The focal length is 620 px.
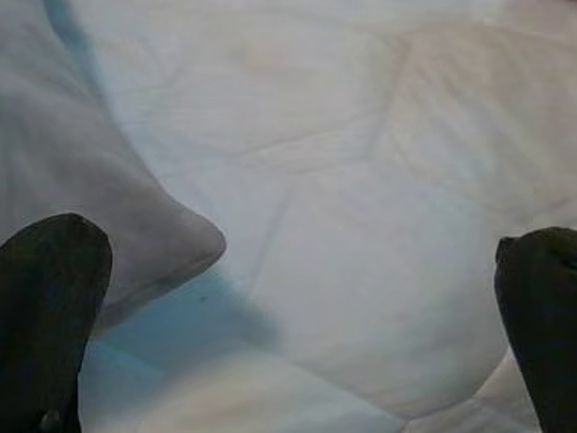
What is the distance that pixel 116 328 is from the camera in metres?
0.278

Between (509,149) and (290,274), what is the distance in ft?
0.426

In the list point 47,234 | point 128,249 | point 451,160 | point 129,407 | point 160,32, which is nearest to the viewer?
point 47,234

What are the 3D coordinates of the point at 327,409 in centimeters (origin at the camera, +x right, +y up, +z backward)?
(1.7, -8.6, -28.2)

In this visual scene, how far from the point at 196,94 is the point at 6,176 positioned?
0.173 metres

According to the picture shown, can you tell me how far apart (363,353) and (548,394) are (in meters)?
0.203

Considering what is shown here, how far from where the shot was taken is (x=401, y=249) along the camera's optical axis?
301mm

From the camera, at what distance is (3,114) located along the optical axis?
7.78 inches

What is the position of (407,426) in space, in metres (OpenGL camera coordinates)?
(0.055, -0.098, -0.296)

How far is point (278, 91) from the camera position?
34.4 cm

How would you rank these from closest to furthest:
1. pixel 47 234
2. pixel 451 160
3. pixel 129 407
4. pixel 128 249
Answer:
pixel 47 234 → pixel 128 249 → pixel 129 407 → pixel 451 160

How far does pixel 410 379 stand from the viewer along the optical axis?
0.292 meters

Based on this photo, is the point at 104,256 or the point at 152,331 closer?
the point at 104,256

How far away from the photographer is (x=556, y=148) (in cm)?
32.4

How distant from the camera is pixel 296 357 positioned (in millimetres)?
283

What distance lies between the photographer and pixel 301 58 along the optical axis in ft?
1.169

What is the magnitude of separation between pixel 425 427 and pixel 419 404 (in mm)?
13

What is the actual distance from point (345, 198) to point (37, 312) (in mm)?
244

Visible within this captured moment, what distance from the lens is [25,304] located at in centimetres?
7.2

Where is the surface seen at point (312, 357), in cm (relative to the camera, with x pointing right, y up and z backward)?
(1.0, -6.4, -28.4)

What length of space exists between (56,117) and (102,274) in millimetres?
128

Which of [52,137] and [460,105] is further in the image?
[460,105]

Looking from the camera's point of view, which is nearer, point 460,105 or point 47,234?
point 47,234
